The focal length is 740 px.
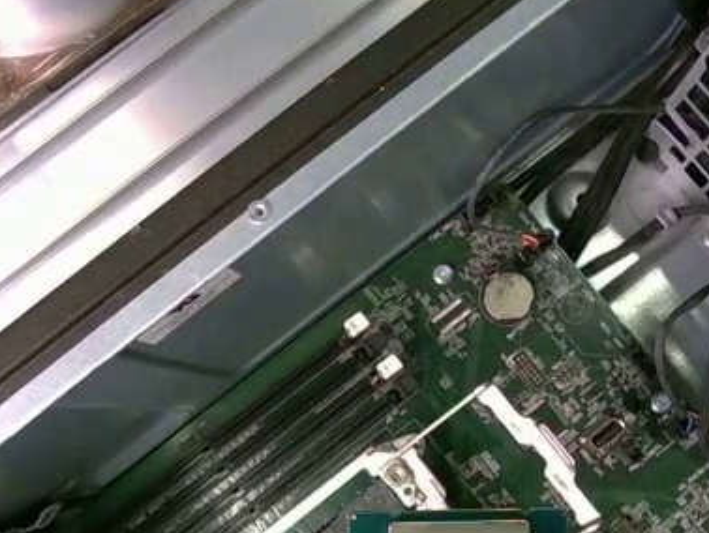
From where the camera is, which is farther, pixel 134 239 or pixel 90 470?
pixel 90 470

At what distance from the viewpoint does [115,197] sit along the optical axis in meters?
0.336

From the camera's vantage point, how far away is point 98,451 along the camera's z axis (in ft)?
0.857

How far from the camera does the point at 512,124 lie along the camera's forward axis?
9.89 inches

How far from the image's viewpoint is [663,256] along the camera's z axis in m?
0.306

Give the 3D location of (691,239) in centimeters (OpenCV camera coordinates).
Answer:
(14.3, -1.2, 30.6)

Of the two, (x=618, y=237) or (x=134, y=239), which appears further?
(x=618, y=237)

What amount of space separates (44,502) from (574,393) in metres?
0.206

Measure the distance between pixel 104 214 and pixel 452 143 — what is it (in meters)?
0.186

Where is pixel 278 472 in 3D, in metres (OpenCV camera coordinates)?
(-0.030, 0.082, 0.291)

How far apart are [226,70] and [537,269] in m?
0.162

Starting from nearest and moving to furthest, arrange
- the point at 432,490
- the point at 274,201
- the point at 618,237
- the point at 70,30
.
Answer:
the point at 274,201 → the point at 432,490 → the point at 618,237 → the point at 70,30

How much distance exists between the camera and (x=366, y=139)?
15.9cm

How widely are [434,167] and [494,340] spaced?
9.8 centimetres

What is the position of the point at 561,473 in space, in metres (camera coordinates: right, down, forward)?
(0.082, 0.082, 0.280)

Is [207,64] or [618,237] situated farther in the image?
[207,64]

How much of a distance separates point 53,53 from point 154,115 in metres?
0.052

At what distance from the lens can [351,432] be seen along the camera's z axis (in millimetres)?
291

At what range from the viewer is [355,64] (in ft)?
0.534

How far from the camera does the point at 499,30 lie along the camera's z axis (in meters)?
0.161

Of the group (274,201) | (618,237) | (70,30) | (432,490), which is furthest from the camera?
(70,30)

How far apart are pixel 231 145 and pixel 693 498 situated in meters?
0.241

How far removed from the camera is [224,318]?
8.70 inches
